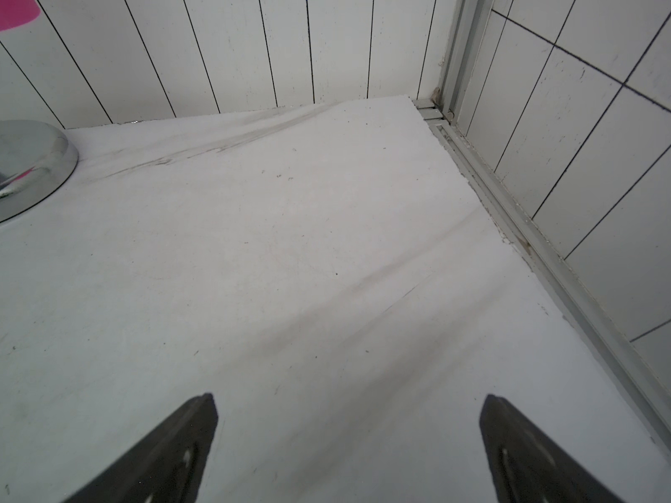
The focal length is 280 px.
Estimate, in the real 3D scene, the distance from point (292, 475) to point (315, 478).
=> 0.012 m
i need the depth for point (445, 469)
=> 0.143 m
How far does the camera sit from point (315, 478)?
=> 0.144 m
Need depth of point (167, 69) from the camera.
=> 0.362 m
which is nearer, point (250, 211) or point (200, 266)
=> point (200, 266)
